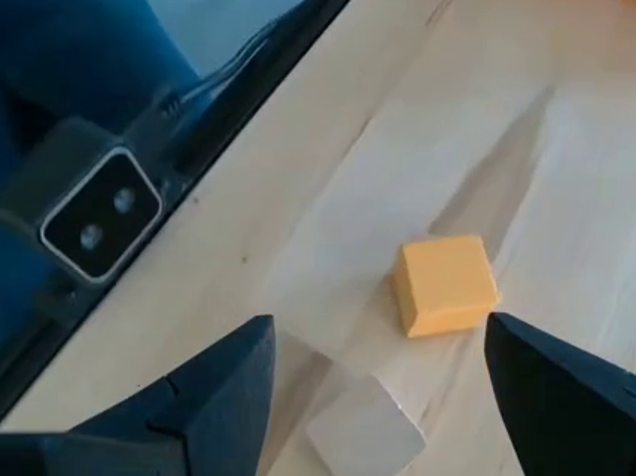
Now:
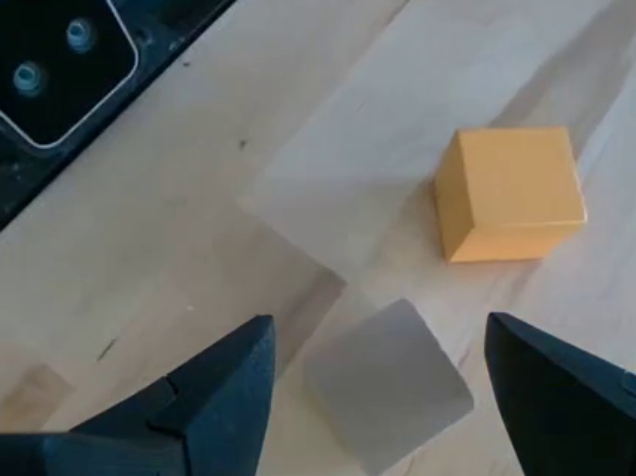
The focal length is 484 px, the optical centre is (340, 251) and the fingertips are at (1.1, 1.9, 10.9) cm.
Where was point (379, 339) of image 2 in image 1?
[357, 405]
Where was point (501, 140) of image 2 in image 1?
[433, 248]
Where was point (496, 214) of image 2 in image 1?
[433, 303]
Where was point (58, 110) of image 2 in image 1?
[108, 252]
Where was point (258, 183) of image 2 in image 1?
[259, 289]
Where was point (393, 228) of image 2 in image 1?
[363, 316]
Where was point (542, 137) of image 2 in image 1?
[463, 243]
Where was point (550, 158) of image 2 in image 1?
[469, 259]
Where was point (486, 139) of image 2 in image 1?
[422, 248]
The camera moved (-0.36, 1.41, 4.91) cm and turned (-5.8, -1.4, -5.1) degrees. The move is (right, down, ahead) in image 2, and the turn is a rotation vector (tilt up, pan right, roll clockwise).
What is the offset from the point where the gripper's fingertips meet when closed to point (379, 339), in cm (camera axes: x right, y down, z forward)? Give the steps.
Match in image 1: (357, 405)
Lens distortion: small
With the camera's turn undone = (357, 405) rotated by (5.8, 1.4, 5.1) degrees = (357, 354)
Parallax in x = 357 - 379 = -22 px
Pixels from centre = 357 - 340 = 17 px
Depth = (focal length * move right - pixels from centre * move ahead) / parallax = (484 * (-0.36) - 17 * 4.91) / (-22) = (-174.24 - 83.47) / (-22) = -257.71 / (-22) = 11.7 cm
Right of the camera = (x - centre x) * depth / focal length = (379 - 340) * 11.7 / 484 = 0.9 cm
Down from the camera = (y - centre y) * depth / focal length = (339 - 251) * 11.7 / 484 = 2.1 cm
From the fingertips = (right, down, depth) - fingertips = (0.9, 2.1, 11.7) - (1.1, 1.9, 10.9) = (-0.2, 0.2, 0.8) cm
Is that point where the fingertips would close? maybe
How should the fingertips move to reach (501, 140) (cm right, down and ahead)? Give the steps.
Match in image 1: (433, 248)
Lens distortion: small
With the camera's turn undone = (433, 248) rotated by (5.8, 1.4, 5.1) degrees = (448, 208)
Parallax in y = 208 - 140 = 68 px
Pixels from centre = 208 - 251 = -43 px
Depth = (focal length * move down - pixels from centre * move ahead) / parallax = (484 * 1.41 - (-43) * 4.91) / 68 = (682.44 - (-211.13)) / 68 = 893.57 / 68 = 13.1 cm
Right of the camera = (x - centre x) * depth / focal length = (501 - 340) * 13.1 / 484 = 4.4 cm
Down from the camera = (y - centre y) * depth / focal length = (140 - 251) * 13.1 / 484 = -3.0 cm
From the fingertips = (right, down, depth) - fingertips = (4.4, -3.0, 13.1) - (1.1, 1.9, 10.9) = (3.3, -4.9, 2.2) cm
Is that point where the fingertips would close? no
